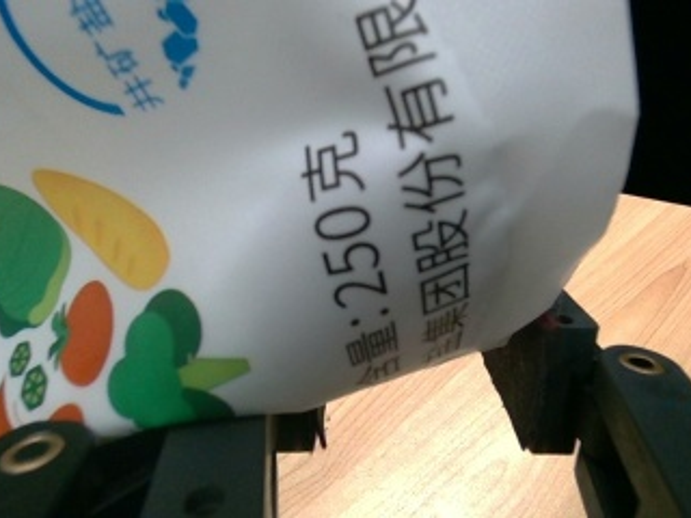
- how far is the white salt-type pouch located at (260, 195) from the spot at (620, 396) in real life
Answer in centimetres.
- ~5.5cm
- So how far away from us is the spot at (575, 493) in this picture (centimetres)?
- Looks like 18.2cm.
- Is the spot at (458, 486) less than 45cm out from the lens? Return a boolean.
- true
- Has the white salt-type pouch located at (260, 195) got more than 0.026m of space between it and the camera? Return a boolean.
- true
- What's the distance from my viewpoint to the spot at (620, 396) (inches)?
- The spot at (620, 396) sits about 2.5in away.
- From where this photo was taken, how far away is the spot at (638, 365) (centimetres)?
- Roughly 7.0cm from the viewpoint.
